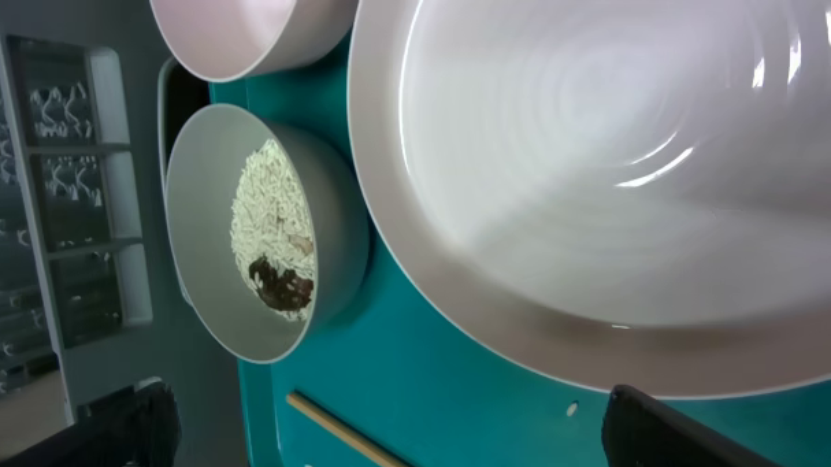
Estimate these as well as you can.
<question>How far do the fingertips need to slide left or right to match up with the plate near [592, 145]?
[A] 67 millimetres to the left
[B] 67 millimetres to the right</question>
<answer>[B]</answer>
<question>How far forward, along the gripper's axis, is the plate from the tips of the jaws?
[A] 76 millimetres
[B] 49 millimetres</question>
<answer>[A]</answer>
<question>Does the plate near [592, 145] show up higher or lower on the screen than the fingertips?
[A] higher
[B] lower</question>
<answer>[A]</answer>
